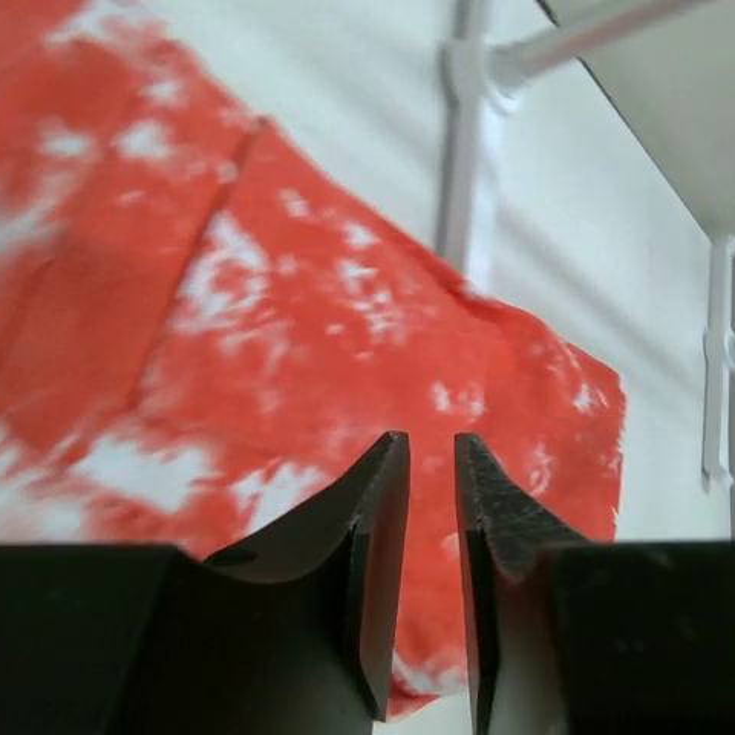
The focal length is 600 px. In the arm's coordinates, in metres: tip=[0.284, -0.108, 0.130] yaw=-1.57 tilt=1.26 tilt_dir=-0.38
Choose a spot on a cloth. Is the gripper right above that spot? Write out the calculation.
Cloth: pixel (193, 325)
Spot straight below the gripper: (232, 457)
Offset right in the picture ≈ -0.017 m
Offset up in the picture ≈ 0.045 m
Picture right, in the arm's axes = (cos(yaw), sin(yaw)) = (cos(-1.57), sin(-1.57)) = (0.001, -1.000)
Picture up, in the arm's axes = (-sin(yaw), cos(yaw)) = (1.000, 0.001)
Move = offset right × picture right + offset up × picture up = -0.017 × (0.001, -1.000) + 0.045 × (1.000, 0.001) = (0.045, 0.017) m
Goal = tip + move = (0.284, -0.108) + (0.045, 0.017) = (0.329, -0.091) m
Length of the move = √(0.045² + 0.017²) = 0.048 m
Lined up (within 0.02 m)? 0.048 ≥ 0.02, so no
